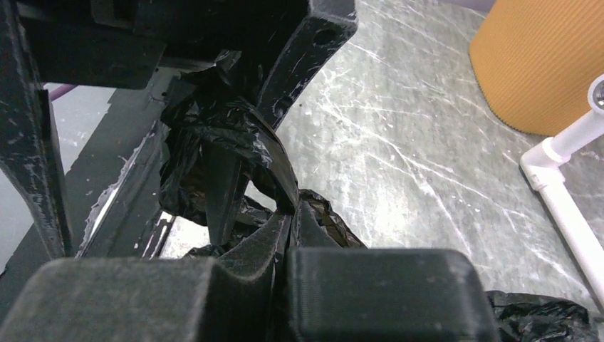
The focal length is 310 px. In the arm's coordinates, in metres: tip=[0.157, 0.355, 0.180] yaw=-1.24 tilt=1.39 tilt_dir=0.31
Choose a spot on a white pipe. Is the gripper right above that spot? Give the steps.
White pipe: at (582, 240)
Going straight down, the gripper lands at: (295, 208)
Error right in the image ≈ 0.326 m
Error up in the image ≈ 0.041 m (measured parallel to the ground, though from here the point appears below the landing spot)
Image right, in the arm's axes = (cos(yaw), sin(yaw)) = (cos(-1.24), sin(-1.24)) = (0.325, -0.946)
Image up, in the arm's axes = (-sin(yaw), cos(yaw)) = (0.946, 0.325)
Move = error right × image right + error up × image up = 0.326 × (0.325, -0.946) + 0.041 × (0.946, 0.325) = (0.145, -0.295) m
New position = tip + move = (0.157, 0.355) + (0.145, -0.295) = (0.302, 0.060) m
Length of the move = √(0.145² + (-0.295)²) = 0.329 m
Lined up (within 0.02 m)? 0.329 ≥ 0.02, so no
